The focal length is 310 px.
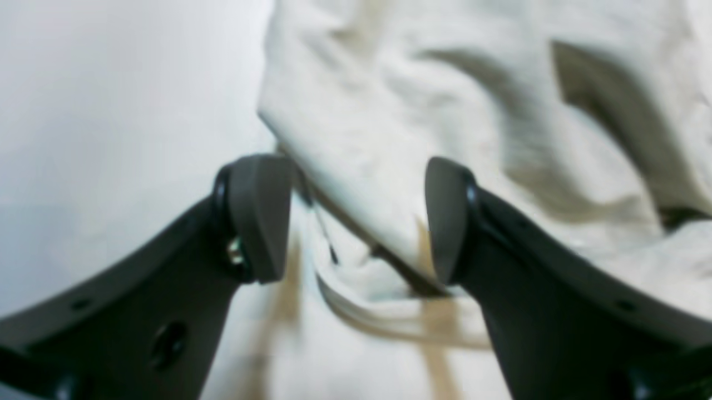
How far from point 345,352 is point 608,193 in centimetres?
16.4

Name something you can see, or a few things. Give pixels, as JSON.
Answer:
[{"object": "shirt", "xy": [390, 139]}]

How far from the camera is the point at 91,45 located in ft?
0.44

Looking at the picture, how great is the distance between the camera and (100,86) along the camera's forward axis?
13.7cm

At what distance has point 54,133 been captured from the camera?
0.442 ft

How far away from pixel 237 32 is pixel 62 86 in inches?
3.20

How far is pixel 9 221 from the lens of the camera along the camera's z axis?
0.13 metres

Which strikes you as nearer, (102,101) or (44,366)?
(44,366)

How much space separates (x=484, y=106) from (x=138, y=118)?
17.4 cm

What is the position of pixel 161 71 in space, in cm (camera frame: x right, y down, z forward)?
(-9.0, -6.0, 14.0)

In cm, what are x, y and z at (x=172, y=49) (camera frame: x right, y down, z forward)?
(-8.5, -7.0, 14.0)

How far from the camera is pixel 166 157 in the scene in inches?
5.57

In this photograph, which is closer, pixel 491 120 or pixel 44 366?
pixel 44 366

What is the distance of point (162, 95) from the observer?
5.52 inches

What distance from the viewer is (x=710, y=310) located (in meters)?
0.16

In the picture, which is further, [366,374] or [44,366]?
[366,374]

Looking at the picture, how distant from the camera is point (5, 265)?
0.13 m

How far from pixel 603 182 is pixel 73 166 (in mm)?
263
